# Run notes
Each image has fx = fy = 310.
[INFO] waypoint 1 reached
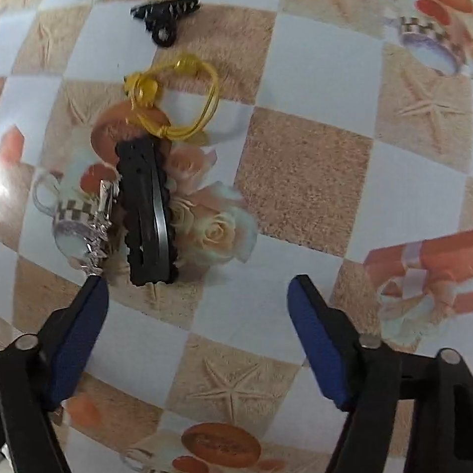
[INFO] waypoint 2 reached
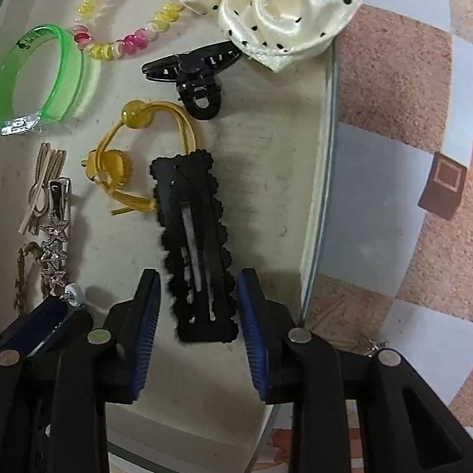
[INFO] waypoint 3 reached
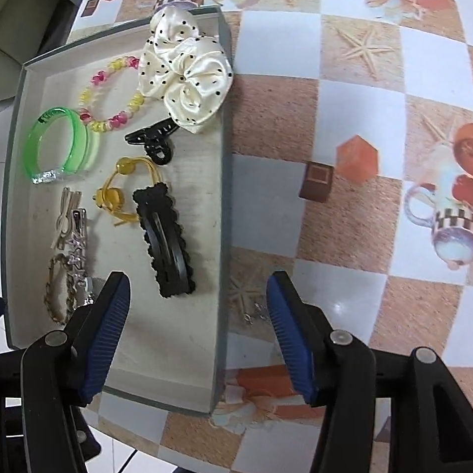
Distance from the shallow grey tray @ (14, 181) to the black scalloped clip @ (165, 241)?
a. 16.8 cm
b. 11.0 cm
a

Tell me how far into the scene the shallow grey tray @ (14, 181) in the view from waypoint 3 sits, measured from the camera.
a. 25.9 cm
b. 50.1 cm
a

